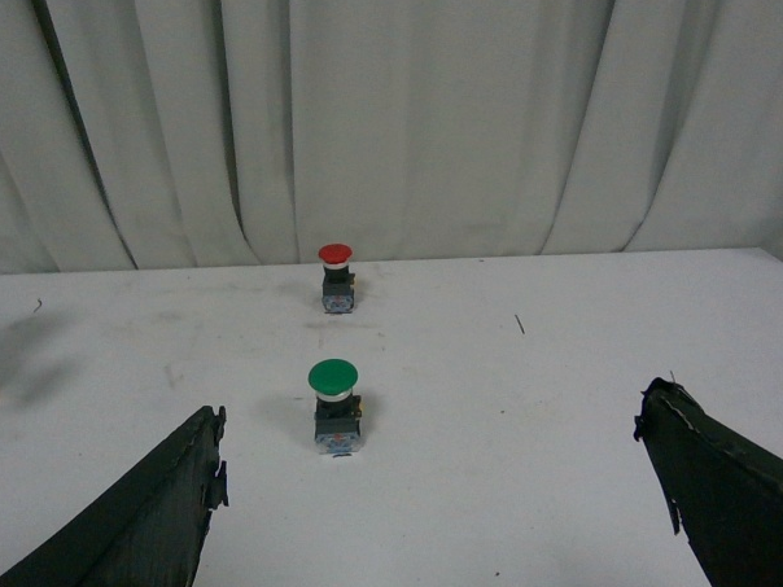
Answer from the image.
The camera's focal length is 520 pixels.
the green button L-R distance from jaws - Left 3.7 cm.
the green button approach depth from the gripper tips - 23.3 cm.
